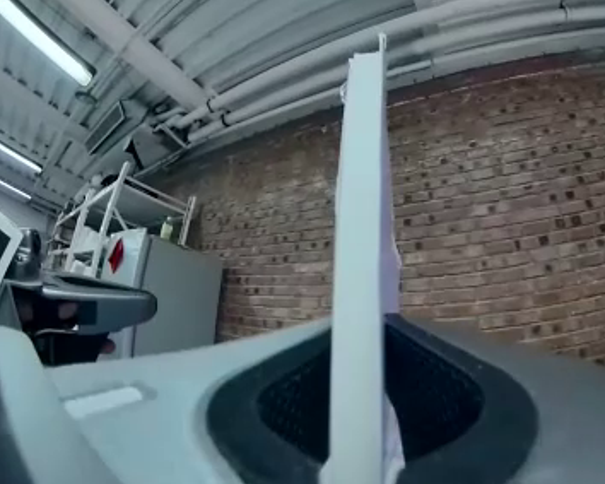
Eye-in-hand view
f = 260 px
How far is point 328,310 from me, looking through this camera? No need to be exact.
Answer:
1.3 meters
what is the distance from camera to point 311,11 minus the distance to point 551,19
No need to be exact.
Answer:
0.7 meters
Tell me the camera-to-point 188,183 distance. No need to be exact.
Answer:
2.4 meters
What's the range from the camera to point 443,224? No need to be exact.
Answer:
1.0 meters
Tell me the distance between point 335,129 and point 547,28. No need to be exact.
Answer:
1.4 meters
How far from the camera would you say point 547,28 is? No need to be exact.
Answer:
0.7 meters
